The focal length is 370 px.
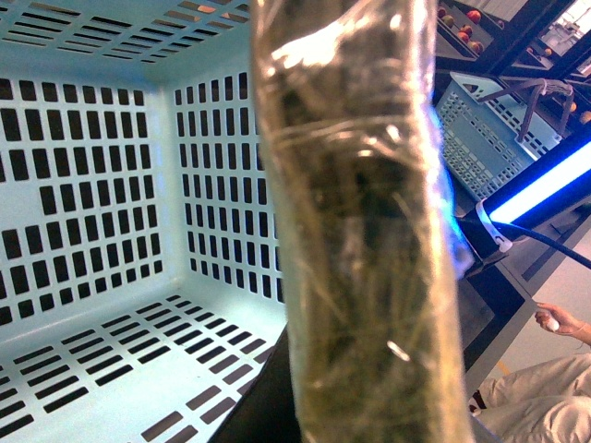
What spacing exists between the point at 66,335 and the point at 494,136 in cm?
93.5

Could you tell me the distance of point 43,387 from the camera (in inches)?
9.08

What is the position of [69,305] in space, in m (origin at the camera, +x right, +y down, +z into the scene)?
(-0.177, 0.062, 0.287)

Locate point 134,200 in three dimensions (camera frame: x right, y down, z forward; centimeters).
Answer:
(-13.6, -2.2, 31.0)

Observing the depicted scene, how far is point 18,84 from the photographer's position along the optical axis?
0.241 metres

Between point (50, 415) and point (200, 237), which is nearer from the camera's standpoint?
point (50, 415)

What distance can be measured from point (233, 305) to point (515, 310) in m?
0.542

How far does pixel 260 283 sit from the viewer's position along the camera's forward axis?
0.297 metres

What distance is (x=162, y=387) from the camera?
0.998ft

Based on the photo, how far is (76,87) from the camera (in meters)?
0.256

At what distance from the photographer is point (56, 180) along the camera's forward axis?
0.260 metres

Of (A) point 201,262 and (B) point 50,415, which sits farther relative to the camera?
(A) point 201,262

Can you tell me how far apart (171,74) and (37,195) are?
130mm

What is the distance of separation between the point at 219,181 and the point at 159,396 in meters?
0.180

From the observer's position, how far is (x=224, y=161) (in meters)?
0.284

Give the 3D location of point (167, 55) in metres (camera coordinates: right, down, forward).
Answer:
(-0.090, -0.121, 0.259)

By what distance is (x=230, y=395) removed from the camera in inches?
11.59

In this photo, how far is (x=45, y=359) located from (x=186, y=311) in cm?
10.3

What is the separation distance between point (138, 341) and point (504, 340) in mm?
528

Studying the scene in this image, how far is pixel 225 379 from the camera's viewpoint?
0.311 meters
